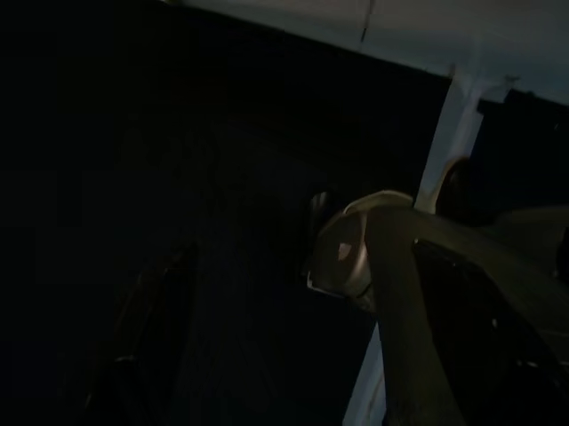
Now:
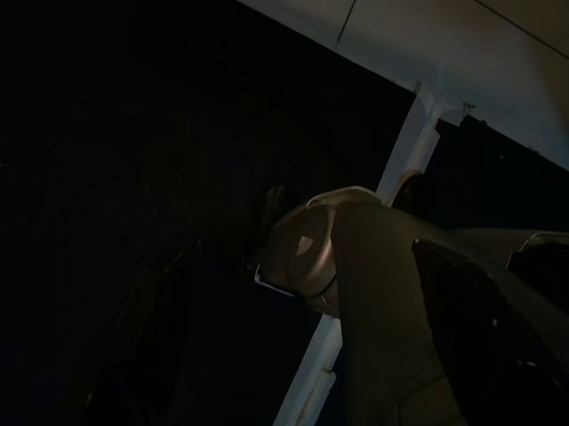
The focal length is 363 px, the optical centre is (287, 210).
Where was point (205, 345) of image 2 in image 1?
[274, 346]
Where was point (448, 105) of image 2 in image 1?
[488, 83]
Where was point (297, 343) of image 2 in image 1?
[360, 336]
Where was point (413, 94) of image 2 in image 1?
[449, 79]
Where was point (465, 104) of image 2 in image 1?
[507, 78]
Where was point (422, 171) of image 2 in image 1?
[468, 155]
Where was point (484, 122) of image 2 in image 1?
[531, 92]
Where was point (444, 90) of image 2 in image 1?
[483, 68]
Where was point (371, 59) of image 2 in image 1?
[399, 52]
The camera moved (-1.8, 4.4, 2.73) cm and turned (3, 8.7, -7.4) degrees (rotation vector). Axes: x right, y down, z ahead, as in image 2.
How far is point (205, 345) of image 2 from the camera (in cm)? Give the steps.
In image 1: (274, 346)
Lens distortion: small
Corrected for the turn = (274, 346) rotated by (-3, -8.7, 7.4) degrees = (198, 365)
Shift in y = 365 - 345 = 20 px
Pixels from centre = 365 - 210 = 155 px
Depth = (focal length × move down - pixels from centre × move ahead) / shift = (363 × 4.4 - 155 × 2.73) / 20 = (1597.2 - 423.15) / 20 = 1174.05 / 20 = 58.7 cm
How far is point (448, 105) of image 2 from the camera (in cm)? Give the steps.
In image 1: (488, 83)
Lens distortion: small
Corrected for the turn = (488, 83) rotated by (-3, -8.7, 7.4) degrees = (431, 133)
Shift in y = 133 - 105 = 28 px
Pixels from centre = 133 - 210 = -77 px
Depth = (focal length × move down - pixels from centre × move ahead) / shift = (363 × 4.4 - (-77) × 2.73) / 28 = (1597.2 - (-210.21)) / 28 = 1807.41 / 28 = 64.6 cm
